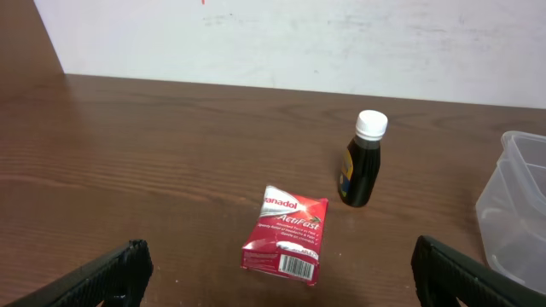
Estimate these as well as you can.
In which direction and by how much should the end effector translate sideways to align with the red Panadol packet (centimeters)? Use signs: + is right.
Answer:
+0.7
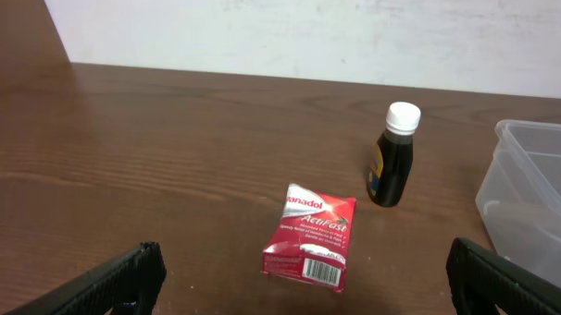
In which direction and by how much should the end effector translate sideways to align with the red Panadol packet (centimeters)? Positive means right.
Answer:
+0.7
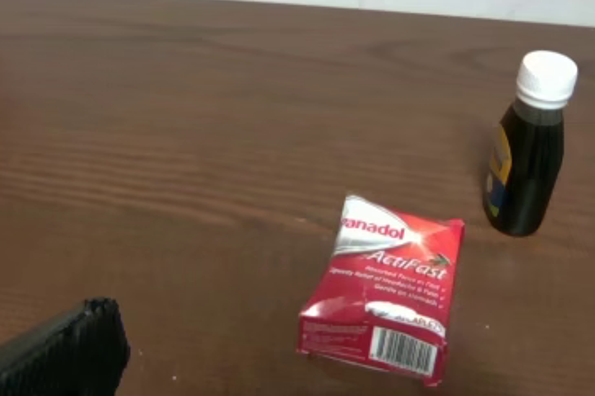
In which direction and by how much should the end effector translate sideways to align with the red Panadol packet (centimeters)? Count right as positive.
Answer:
+0.7
